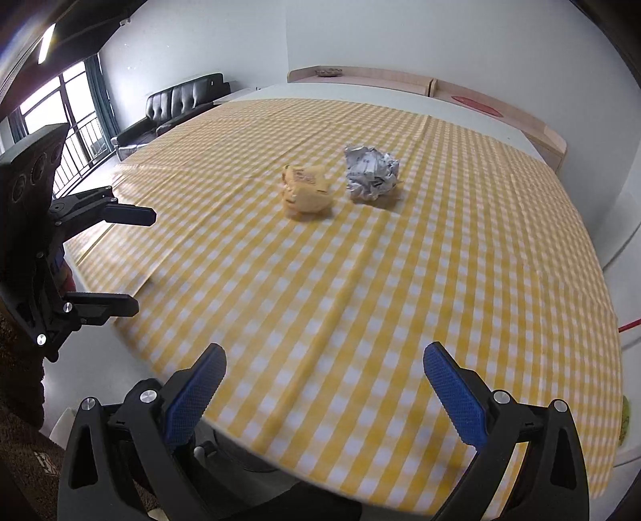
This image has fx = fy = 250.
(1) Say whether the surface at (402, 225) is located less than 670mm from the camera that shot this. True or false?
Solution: True
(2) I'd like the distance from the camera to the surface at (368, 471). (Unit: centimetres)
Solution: Roughly 13.4cm
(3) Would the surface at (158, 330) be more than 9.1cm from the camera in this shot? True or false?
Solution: True
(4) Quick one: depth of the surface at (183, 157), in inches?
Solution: Roughly 17.4in
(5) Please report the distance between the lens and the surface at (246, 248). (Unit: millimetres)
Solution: Roughly 266mm
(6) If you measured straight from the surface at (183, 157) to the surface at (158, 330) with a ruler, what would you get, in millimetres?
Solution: Roughly 427mm
